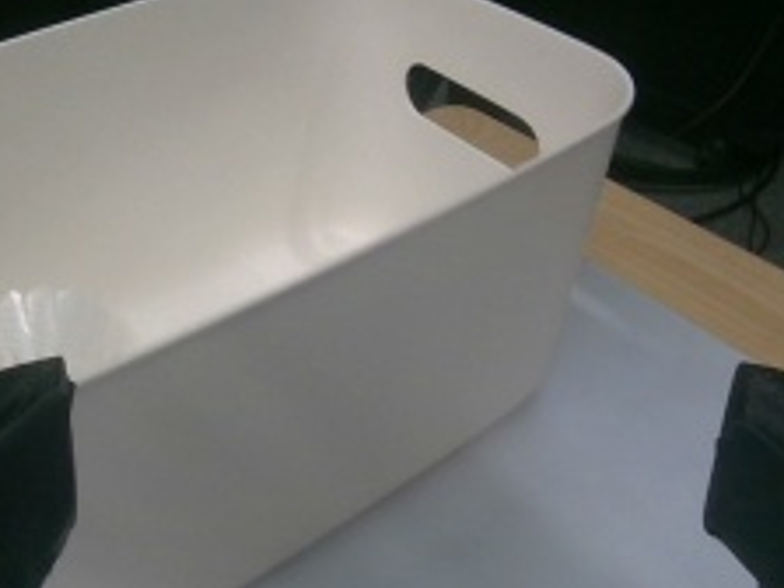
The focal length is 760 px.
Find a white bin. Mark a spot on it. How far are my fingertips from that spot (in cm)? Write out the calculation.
Where the fingertips would meet: at (373, 417), depth: about 11.2 cm
White bin: at (159, 194), depth: about 36.1 cm
Forward = object depth - fingertip depth = 36.1 - 11.2 = 24.9 cm
Right of the fingertips: about -8.1 cm
Down from the fingertips: about -8.8 cm
Total distance = sqrt(forward^2 + right^2 + down^2) = sqrt(24.9^2 + (-8.1)^2 + (-8.8)^2) = 27.6 cm
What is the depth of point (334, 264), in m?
0.188
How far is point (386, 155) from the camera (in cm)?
37.2
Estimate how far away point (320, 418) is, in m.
0.231
